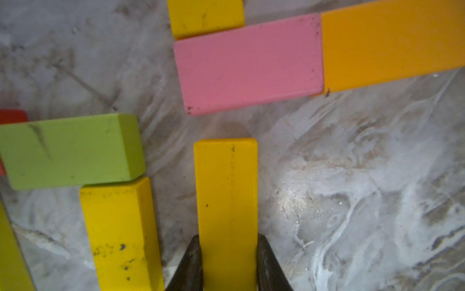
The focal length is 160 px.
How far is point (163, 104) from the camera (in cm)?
8.6
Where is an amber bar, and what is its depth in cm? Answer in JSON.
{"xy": [390, 45], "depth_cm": 6.7}
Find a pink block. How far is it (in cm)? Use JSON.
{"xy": [249, 65], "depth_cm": 6.8}
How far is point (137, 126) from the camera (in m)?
0.086
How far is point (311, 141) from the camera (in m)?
0.089
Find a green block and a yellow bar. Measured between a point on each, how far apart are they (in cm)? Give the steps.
Green block: at (70, 151), depth: about 7.6 cm
Yellow bar: at (226, 191), depth: about 7.6 cm
Difference in the image plane: about 7.5 cm
Depth difference = 7.6 - 7.6 = 0.0 cm
Total distance = sqrt(difference in the image plane^2 + depth difference^2) = sqrt(7.5^2 + 0.0^2) = 7.5 cm
